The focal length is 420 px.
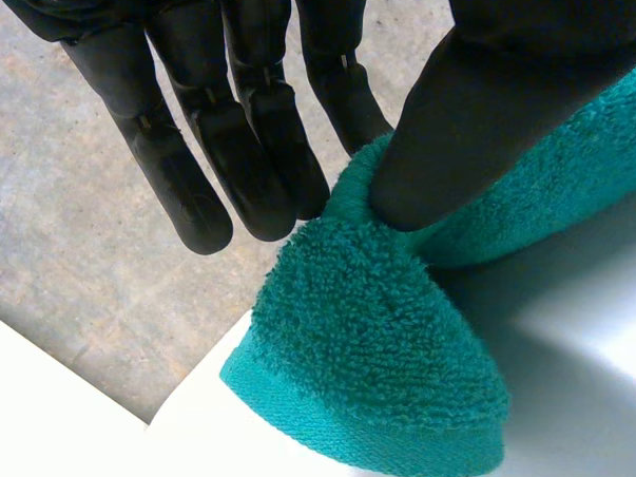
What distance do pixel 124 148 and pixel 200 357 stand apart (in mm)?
318

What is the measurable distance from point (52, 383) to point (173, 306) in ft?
0.573

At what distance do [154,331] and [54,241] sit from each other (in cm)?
18.4

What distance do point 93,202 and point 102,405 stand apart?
277mm

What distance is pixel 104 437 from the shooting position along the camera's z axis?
1.676ft

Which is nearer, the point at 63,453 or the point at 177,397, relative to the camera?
the point at 63,453

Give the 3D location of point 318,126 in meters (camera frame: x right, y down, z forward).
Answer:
(0.000, -0.166, 0.613)

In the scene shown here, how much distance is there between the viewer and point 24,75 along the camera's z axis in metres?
0.521

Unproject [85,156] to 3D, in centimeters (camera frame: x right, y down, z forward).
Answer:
(-31.1, -11.0, 54.9)

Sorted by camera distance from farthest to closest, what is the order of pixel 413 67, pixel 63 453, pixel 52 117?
pixel 413 67, pixel 52 117, pixel 63 453

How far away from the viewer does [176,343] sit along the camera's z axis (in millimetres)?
606

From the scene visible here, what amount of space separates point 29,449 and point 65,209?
291 mm

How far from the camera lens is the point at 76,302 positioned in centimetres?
56.8

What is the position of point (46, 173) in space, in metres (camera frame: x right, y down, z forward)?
(-0.359, -0.086, 0.541)

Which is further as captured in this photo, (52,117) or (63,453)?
(52,117)

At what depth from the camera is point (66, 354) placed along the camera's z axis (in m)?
0.574

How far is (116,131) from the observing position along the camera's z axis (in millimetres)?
553

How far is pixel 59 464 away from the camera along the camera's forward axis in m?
0.437

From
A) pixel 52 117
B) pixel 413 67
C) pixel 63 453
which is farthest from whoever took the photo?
pixel 413 67

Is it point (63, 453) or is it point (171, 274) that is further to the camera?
point (171, 274)

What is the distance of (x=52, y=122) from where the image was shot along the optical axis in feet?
1.754

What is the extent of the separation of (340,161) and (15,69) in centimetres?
44.3

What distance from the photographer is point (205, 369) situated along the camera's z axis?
0.557m
